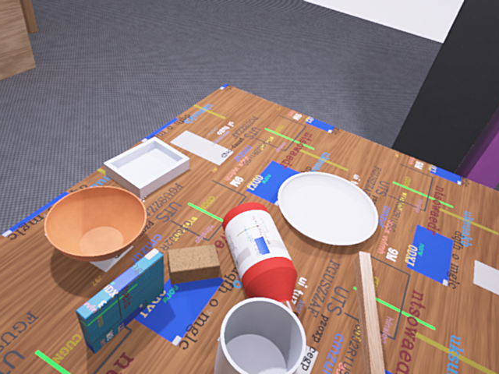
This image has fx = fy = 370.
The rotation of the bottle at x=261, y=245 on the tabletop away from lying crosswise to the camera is 72 degrees.
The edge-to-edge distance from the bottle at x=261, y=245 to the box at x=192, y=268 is 1.7 centimeters.
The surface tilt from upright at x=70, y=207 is 27 degrees.
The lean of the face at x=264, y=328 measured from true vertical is 0 degrees.
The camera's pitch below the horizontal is 41 degrees.
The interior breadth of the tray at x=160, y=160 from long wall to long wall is 6.8 centimeters.
